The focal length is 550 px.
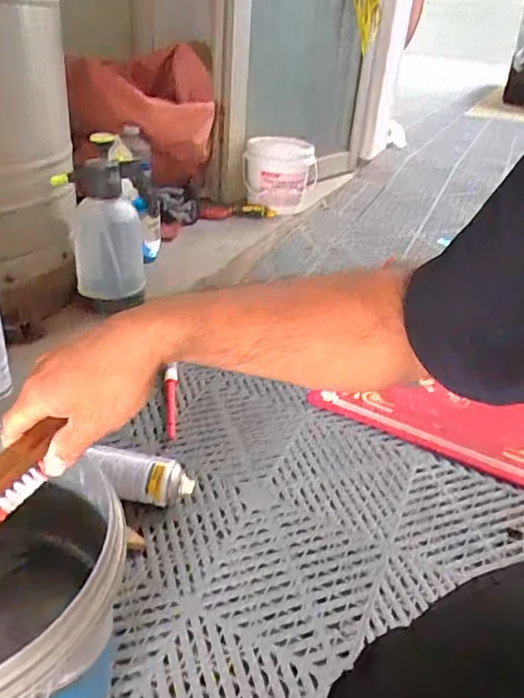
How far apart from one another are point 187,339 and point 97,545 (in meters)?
0.36

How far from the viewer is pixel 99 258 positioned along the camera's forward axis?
1011mm

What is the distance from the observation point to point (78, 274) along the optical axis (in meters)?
0.99

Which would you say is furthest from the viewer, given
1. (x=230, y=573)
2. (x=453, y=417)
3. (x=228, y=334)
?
(x=453, y=417)

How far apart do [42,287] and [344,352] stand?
0.69m

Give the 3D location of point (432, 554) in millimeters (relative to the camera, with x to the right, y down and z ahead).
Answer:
(234, 282, 760)

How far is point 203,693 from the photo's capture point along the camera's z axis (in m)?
0.60

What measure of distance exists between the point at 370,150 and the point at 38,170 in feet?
4.86

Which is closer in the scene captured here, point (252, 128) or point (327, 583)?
point (327, 583)

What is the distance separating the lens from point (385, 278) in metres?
0.44

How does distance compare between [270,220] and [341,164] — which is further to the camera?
[341,164]

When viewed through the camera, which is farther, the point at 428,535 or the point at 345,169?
the point at 345,169

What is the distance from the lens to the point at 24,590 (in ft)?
1.86

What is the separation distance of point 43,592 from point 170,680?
0.569 ft

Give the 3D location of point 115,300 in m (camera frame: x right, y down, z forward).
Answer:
(-0.273, -0.091, 1.010)

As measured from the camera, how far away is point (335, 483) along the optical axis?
33.48 inches

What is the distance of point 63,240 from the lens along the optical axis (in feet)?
3.16

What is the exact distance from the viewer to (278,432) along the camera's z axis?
36.31 inches

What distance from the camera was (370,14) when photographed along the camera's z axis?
5.788 ft

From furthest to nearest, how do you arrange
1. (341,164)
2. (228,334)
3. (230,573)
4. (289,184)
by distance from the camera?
(341,164)
(289,184)
(230,573)
(228,334)

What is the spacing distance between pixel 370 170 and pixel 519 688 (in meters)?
1.95

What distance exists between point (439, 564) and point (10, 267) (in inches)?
30.88

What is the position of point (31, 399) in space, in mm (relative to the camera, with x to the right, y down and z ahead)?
(-162, 35, 383)
